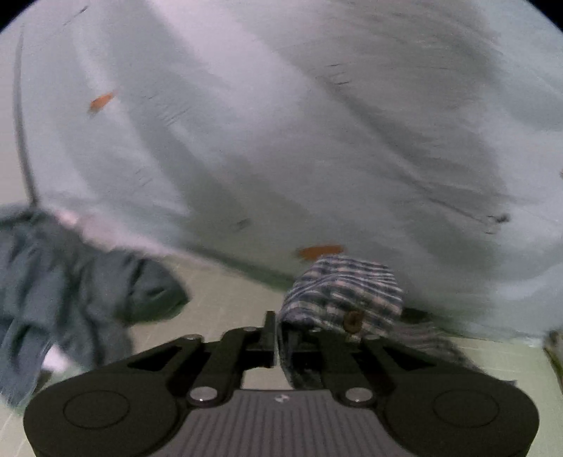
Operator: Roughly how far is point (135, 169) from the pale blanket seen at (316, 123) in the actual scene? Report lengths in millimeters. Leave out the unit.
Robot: 312
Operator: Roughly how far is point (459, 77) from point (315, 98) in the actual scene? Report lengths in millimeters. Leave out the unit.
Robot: 189
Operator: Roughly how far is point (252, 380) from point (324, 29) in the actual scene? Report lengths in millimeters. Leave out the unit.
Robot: 431
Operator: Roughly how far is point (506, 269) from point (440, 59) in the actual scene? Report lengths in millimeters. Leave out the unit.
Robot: 320
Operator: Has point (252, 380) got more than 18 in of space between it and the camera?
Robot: No
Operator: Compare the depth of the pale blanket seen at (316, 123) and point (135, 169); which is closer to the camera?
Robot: pale blanket seen at (316, 123)
